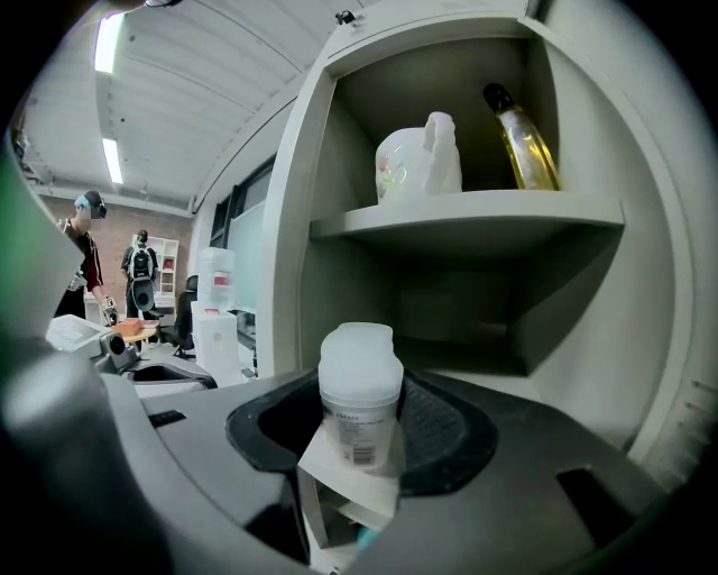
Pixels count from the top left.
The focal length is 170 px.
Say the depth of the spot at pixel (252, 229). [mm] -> 1705 millimetres.
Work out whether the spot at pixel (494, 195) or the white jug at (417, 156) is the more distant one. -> The white jug at (417, 156).
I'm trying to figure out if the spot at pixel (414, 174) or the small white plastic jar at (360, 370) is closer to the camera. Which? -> The small white plastic jar at (360, 370).
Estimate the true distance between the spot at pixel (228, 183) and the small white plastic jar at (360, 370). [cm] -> 334.2 centimetres.
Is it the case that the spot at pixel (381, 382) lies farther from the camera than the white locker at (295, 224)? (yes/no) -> No.
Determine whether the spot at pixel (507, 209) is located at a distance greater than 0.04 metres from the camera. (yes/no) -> Yes.
